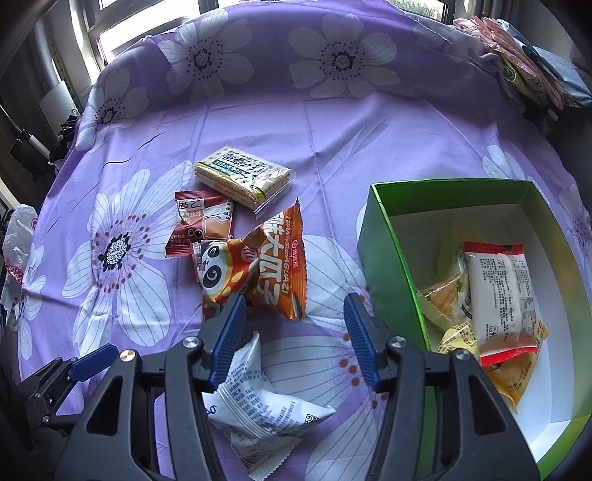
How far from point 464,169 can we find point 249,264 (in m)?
0.288

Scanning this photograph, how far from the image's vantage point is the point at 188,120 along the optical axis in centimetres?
32.4

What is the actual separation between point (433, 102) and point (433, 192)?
1.103 ft

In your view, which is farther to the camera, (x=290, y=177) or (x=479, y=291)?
(x=290, y=177)

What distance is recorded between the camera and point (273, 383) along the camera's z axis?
0.436 ft

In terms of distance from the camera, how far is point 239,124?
11.72 inches

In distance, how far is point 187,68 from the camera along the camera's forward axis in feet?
1.092

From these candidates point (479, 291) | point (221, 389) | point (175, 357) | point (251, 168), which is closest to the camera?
point (175, 357)

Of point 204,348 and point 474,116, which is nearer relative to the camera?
point 204,348

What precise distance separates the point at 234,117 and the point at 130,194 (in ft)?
0.642

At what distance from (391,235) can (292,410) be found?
0.353 ft

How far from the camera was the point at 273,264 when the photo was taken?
0.424ft

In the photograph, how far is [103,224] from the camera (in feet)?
0.673

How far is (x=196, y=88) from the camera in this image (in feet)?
1.239

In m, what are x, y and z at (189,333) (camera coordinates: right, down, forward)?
(-0.084, 0.072, 0.153)

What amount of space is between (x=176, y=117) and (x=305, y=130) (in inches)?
10.30

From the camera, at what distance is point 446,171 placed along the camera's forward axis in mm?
227

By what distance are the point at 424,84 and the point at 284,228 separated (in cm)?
44.8

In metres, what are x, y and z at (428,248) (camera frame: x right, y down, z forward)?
(0.109, 0.006, 0.168)

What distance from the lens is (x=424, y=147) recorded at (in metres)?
0.251

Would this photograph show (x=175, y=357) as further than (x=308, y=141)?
No

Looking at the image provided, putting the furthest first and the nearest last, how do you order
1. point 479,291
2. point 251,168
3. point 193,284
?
point 251,168, point 193,284, point 479,291

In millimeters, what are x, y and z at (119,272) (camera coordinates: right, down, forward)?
(-188, 33, 184)
